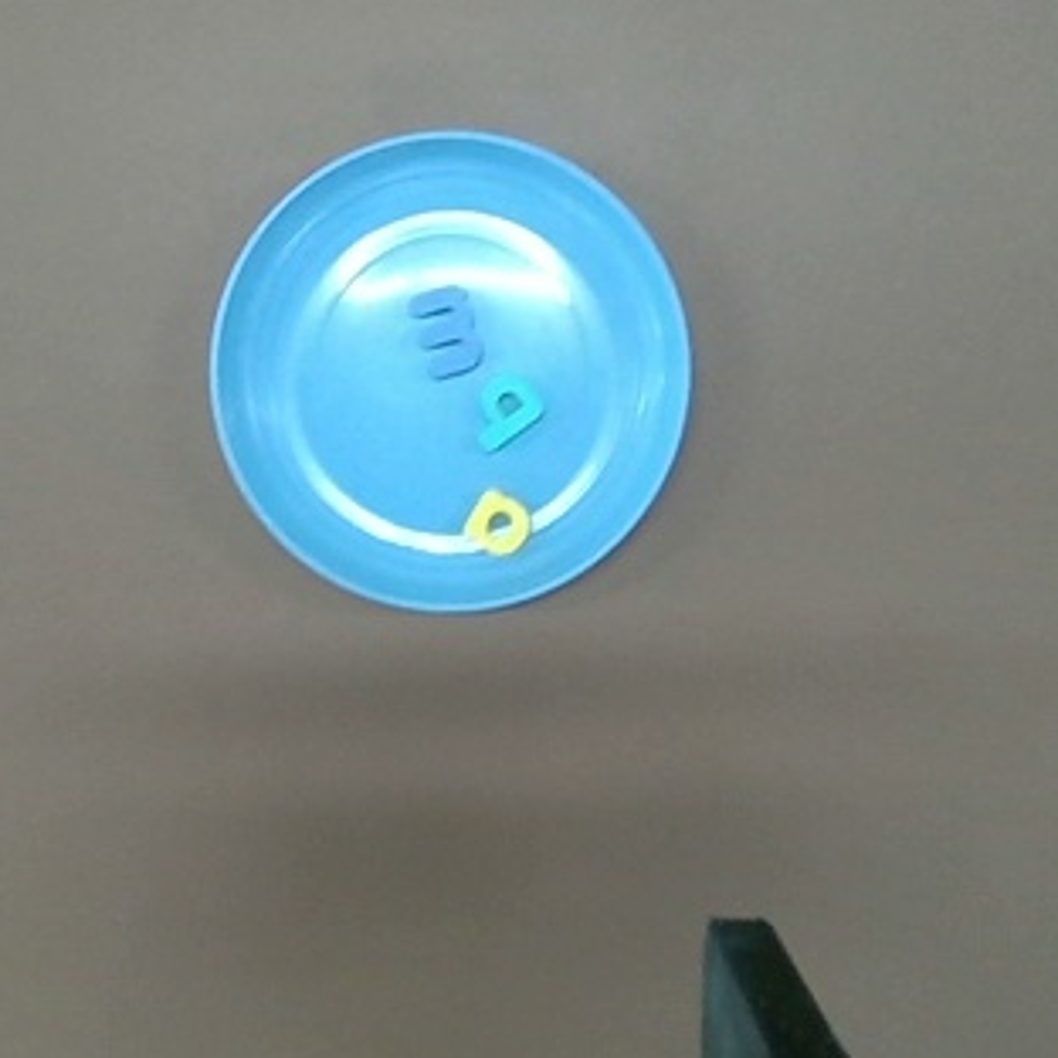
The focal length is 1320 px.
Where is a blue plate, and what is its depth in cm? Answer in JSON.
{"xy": [449, 334], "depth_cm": 55.6}
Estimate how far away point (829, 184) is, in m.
0.545
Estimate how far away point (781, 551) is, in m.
0.557
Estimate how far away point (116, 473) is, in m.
0.576
